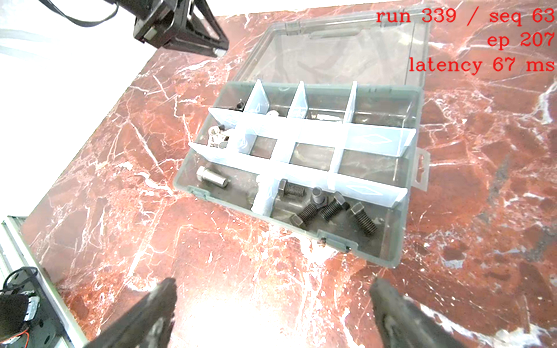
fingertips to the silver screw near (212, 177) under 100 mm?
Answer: Nope.
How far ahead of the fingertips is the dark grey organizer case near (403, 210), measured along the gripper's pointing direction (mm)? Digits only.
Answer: 90
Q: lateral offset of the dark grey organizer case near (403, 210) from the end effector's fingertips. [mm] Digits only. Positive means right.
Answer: 128
